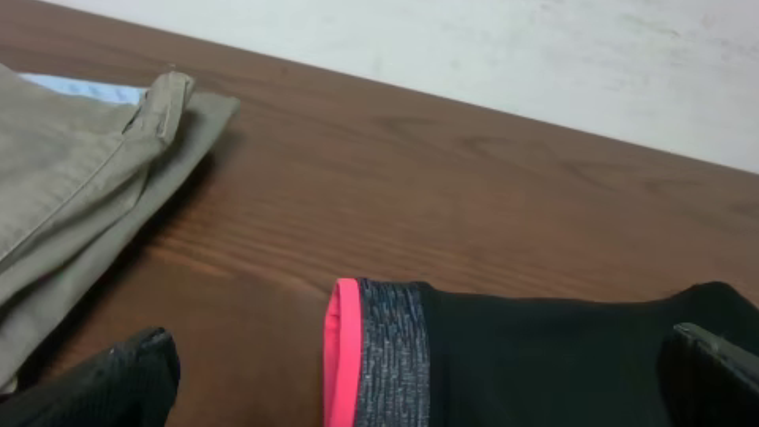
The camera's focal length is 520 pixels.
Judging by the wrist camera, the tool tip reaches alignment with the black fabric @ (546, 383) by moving down.
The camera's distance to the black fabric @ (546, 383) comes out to 29.3 centimeters.
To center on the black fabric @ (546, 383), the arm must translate right.
